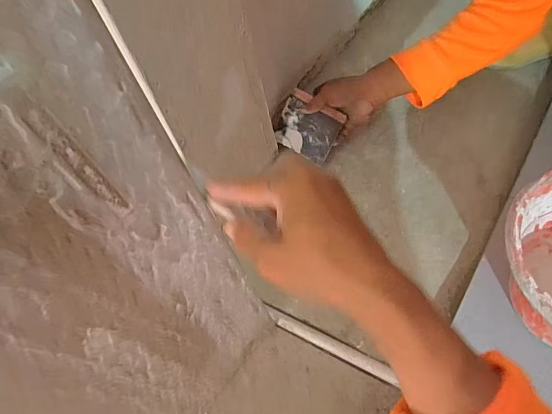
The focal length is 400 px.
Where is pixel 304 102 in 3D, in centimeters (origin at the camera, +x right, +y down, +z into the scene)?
(5.4, -19.3, 73.6)

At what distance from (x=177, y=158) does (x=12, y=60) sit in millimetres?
110

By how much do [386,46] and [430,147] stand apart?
33.4 cm

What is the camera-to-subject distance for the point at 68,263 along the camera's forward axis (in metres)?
0.241

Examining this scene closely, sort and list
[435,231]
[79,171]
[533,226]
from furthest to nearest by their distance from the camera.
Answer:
[435,231] → [533,226] → [79,171]

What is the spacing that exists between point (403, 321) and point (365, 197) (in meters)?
0.519

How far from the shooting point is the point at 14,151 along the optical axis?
184mm

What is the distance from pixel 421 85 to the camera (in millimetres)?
645

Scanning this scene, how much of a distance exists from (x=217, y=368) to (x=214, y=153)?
0.973 ft

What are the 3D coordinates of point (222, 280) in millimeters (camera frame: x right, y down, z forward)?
(-53, 74, 406)

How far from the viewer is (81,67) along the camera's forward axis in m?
0.185

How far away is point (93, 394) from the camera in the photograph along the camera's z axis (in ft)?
1.108

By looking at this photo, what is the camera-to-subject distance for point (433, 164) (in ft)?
2.417

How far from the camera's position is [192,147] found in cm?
54.7

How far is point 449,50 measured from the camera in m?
0.620

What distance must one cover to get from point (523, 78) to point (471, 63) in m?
0.293

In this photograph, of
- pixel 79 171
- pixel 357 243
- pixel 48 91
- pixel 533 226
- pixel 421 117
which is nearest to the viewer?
pixel 48 91

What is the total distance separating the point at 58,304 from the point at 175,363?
7.71 inches

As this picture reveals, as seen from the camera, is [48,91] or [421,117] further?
[421,117]

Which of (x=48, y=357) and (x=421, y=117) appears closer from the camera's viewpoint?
(x=48, y=357)

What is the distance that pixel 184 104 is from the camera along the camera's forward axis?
1.649ft

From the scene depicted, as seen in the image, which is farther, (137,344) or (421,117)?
(421,117)

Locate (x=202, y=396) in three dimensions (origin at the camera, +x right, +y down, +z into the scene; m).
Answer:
(-0.098, 0.254, 0.540)
